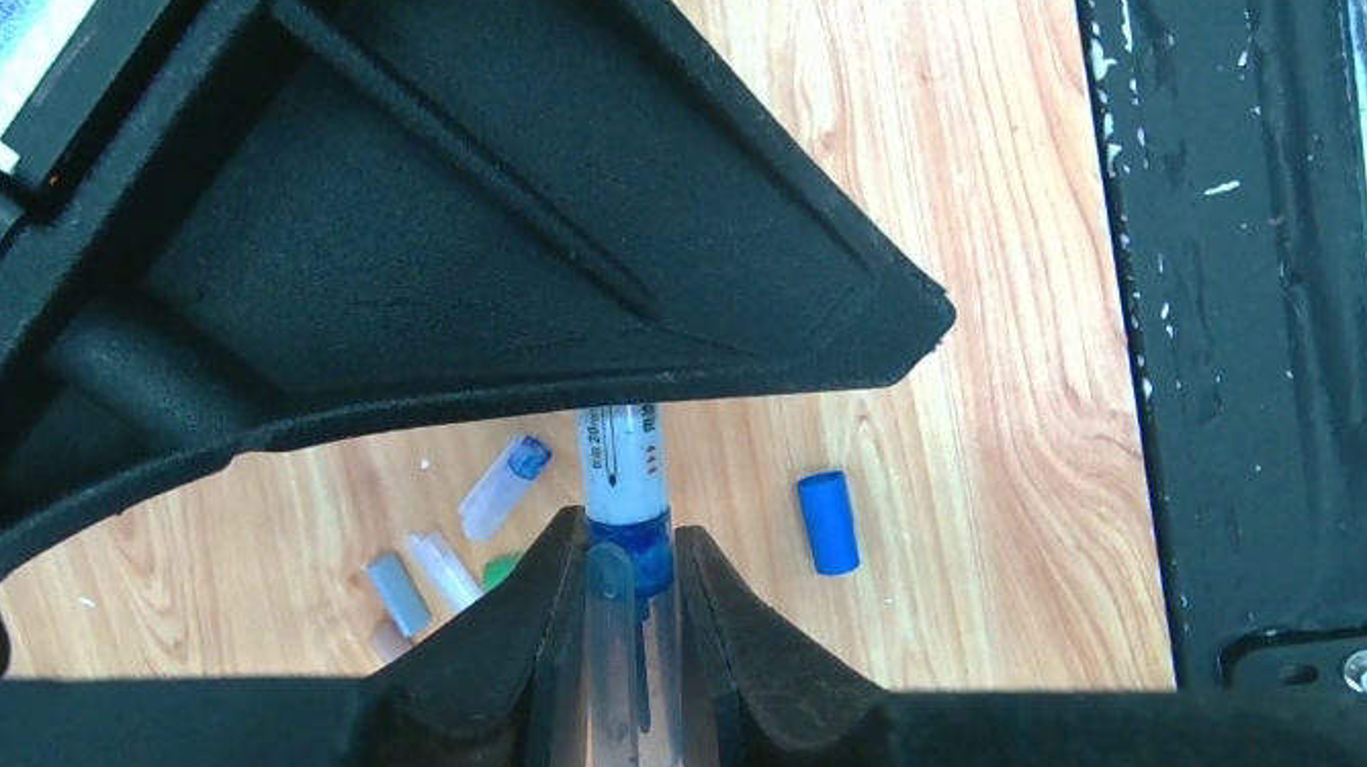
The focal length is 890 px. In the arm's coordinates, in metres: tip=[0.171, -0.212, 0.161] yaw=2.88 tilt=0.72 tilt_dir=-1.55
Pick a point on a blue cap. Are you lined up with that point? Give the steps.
Blue cap: at (823, 495)
Where the gripper would land if it went straight down: (751, 398)
Error right in the picture: about 0.025 m
Error up in the picture: about -0.028 m
Picture right, in the arm's axes = (cos(yaw), sin(yaw)) = (cos(2.88), sin(2.88)) = (-0.966, 0.259)
Picture up, in the arm's axes = (-sin(yaw), cos(yaw)) = (-0.259, -0.966)
Move = error right * picture right + error up * picture up = 0.025 * (-0.966, 0.259) + (-0.028) * (-0.259, -0.966) = (-0.017, 0.034) m
Goal = tip + move = (0.171, -0.212) + (-0.017, 0.034) = (0.154, -0.178) m
Distance to move = sqrt((-0.017)^2 + 0.034^2) = 0.038 m
Lined up (within 0.02 m)? 0.038 >= 0.02, so no
